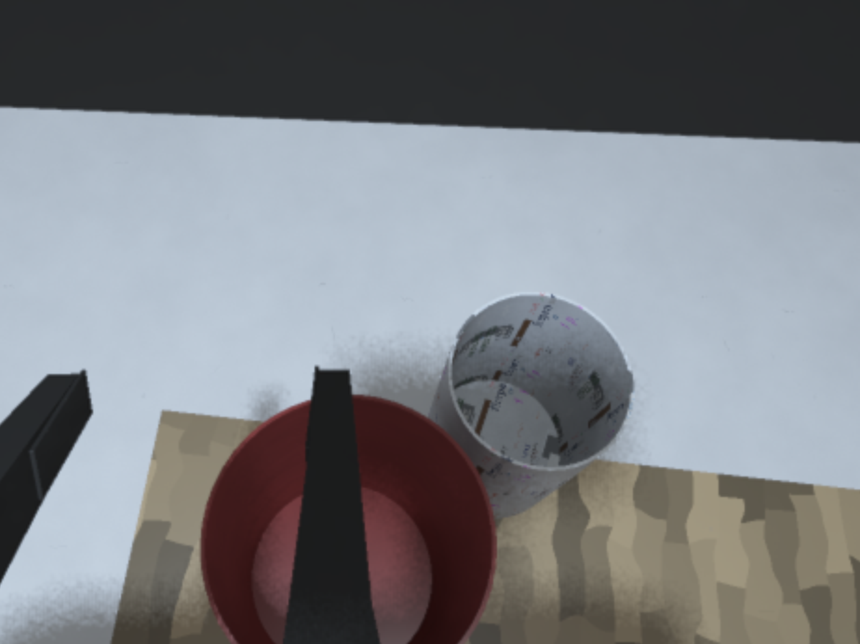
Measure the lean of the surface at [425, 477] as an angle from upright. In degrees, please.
4
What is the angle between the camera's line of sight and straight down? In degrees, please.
24
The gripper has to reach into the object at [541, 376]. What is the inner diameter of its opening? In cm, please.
6.7
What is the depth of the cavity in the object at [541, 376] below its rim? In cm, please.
9.8
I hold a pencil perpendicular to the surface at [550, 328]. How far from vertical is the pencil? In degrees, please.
89
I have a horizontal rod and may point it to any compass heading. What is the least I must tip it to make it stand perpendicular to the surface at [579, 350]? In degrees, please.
1
